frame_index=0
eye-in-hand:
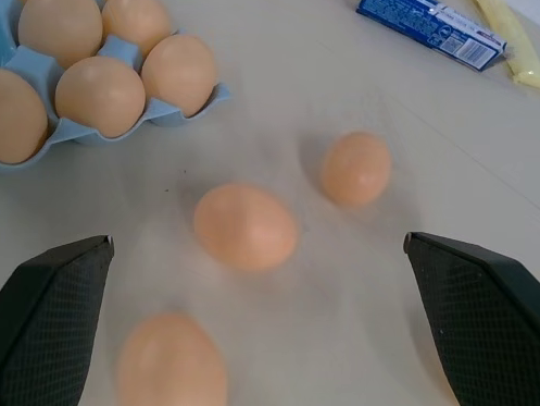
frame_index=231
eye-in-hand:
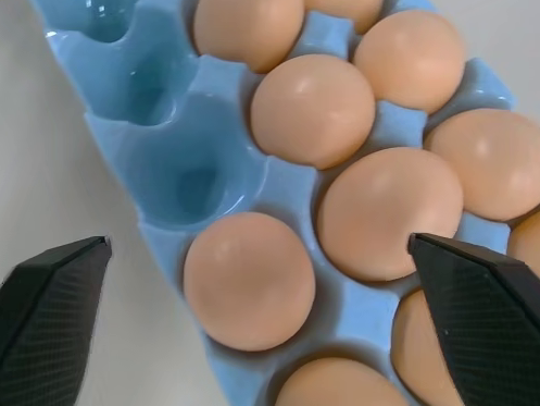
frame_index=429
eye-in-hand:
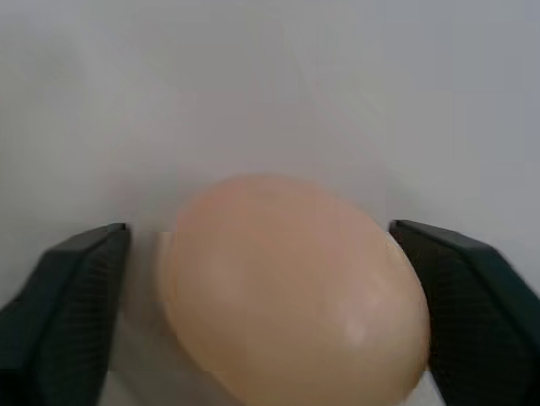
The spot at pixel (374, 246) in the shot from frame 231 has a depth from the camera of 4.8 inches.
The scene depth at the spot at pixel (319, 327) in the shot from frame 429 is 2.5 inches.
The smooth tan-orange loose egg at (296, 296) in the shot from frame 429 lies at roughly 2.6 inches from the camera.
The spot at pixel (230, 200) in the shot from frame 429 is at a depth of 3.1 inches.
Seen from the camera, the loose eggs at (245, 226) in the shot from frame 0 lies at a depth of 6.7 inches.
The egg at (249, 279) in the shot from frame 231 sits 4.3 inches from the camera.
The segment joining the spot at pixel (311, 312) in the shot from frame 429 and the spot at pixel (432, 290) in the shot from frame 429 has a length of 1.2 inches.
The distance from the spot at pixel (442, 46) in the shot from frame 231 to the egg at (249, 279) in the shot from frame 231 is 4.0 inches.
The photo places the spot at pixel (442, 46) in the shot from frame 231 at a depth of 5.8 inches.
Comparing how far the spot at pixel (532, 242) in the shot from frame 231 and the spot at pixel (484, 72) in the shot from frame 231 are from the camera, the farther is the spot at pixel (484, 72) in the shot from frame 231.
